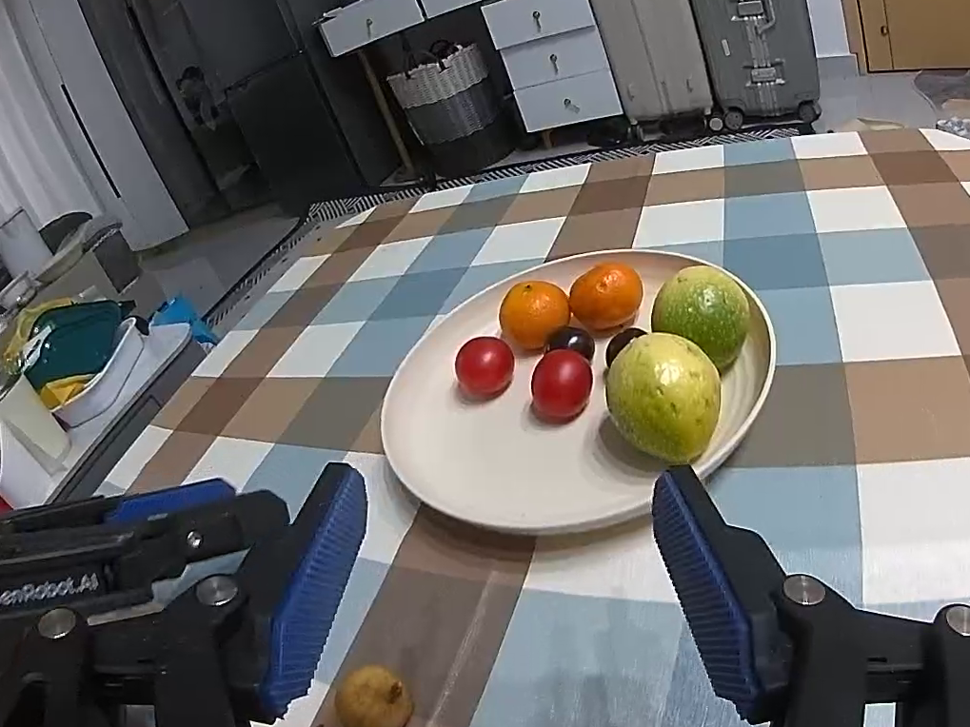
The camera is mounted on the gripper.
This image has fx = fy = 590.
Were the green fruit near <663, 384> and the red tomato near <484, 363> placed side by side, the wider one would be the green fruit.
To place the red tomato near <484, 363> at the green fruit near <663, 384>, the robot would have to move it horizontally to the right in the image.
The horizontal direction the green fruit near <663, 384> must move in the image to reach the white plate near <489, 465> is left.
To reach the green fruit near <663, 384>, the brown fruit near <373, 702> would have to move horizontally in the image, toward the right.
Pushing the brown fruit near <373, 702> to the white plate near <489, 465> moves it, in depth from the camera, farther
